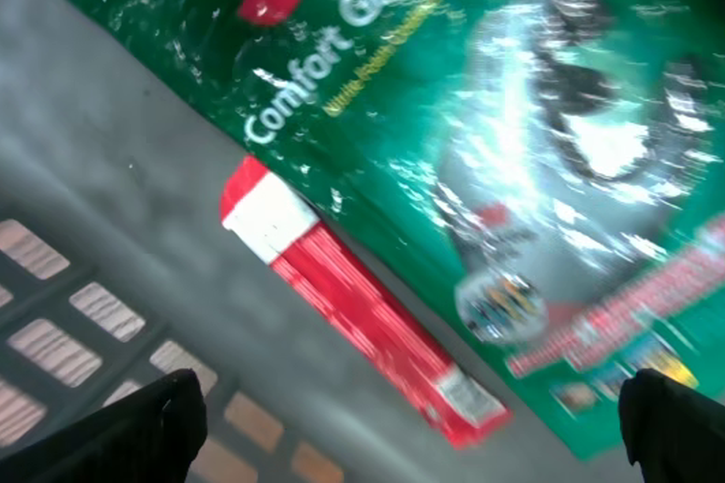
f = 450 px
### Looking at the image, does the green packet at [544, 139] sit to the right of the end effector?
Yep

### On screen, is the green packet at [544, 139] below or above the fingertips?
Above

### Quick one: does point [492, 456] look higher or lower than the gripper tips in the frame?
Lower

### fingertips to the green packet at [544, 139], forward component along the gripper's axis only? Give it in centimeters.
Approx. 8 centimeters

